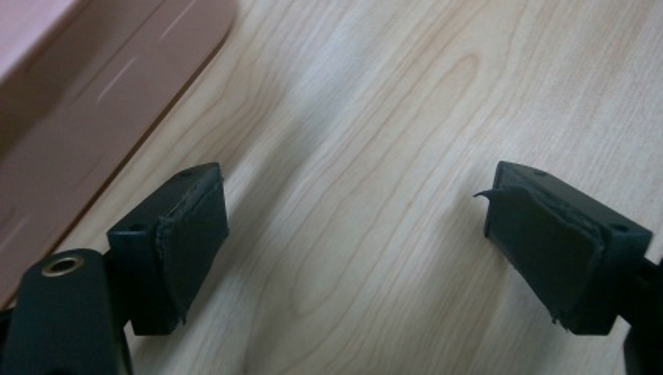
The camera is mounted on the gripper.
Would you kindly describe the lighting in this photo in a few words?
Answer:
Fairly dim, with soft shadows
Who's closer to the camera, pixel (310, 92) or the spot near (94, 86)? Tell me briefly.
Answer:
That would be the spot near (94, 86).
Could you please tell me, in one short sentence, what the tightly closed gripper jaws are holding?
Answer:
The gripper jaws are actually open, with nothing held between them.
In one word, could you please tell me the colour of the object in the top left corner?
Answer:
Pink
Could you estimate how far pixel (213, 30) is from the camera? Roughly is fine. Tell me briefly.
Answer:
Its depth is about 4 inches.
Range to pixel (446, 63)? Roughly is fine. Tell me briefly.
Answer:
It's about 5 inches away.
